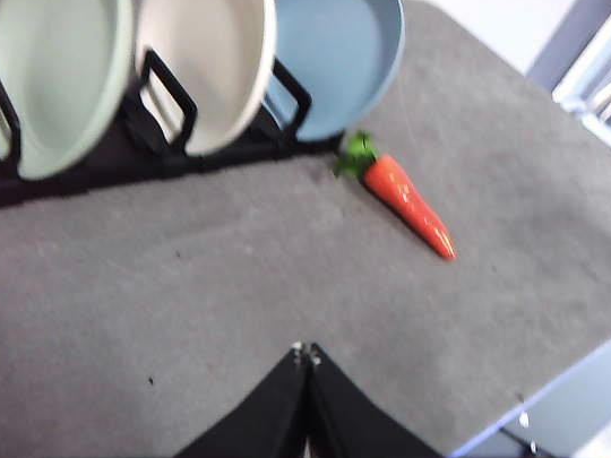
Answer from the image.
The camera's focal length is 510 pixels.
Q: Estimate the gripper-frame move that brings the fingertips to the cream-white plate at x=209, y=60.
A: left by 3.6 inches; up by 3.0 inches; forward by 16.5 inches
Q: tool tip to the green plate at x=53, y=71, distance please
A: roughly 16.3 inches
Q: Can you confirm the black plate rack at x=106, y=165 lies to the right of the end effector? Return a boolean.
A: false
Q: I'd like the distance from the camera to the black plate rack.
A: roughly 17.9 inches
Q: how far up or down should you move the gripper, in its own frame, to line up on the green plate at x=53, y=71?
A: up by 2.6 inches
